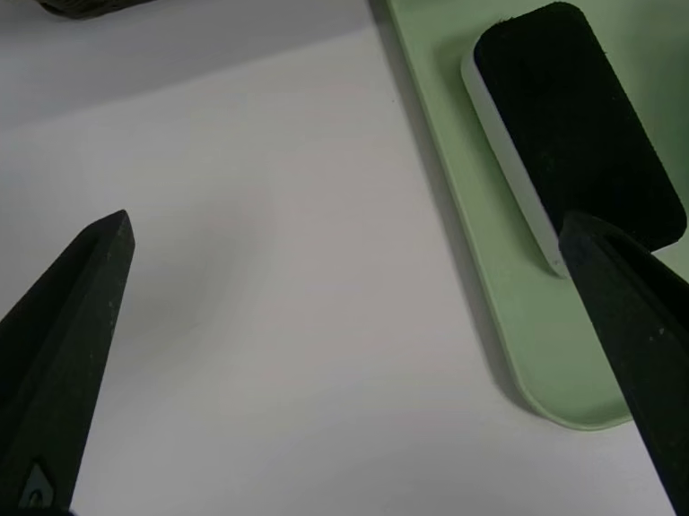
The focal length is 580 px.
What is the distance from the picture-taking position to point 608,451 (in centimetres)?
28.6

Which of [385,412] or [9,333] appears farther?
[385,412]

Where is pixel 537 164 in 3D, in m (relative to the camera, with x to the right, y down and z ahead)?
(0.087, -0.043, 0.268)

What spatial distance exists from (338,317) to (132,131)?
0.476 feet

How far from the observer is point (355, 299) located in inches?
11.41

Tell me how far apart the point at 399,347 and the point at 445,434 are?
0.047 m

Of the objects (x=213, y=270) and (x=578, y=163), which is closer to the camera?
(x=578, y=163)

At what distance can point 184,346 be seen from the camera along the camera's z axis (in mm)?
284

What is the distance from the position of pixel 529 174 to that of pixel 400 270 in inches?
2.97

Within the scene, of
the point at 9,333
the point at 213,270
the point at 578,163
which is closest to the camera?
the point at 9,333

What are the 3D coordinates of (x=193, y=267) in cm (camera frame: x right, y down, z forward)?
(-7.7, 0.5, 28.8)

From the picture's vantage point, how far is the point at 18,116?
0.294 m

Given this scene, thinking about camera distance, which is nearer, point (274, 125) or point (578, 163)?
point (578, 163)

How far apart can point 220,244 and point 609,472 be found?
0.218m

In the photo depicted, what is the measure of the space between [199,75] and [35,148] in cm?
9.5

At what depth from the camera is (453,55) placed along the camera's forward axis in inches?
12.00

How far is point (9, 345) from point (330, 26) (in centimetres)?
26.7

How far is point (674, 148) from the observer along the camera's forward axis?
0.303 metres

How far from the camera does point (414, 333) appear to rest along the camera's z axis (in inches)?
11.38

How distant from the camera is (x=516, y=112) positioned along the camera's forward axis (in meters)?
0.270

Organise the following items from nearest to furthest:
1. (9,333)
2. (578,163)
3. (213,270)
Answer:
(9,333), (578,163), (213,270)

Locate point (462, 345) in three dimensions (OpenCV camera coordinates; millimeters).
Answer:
(57, 43, 289)

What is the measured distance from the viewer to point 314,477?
27.9 centimetres
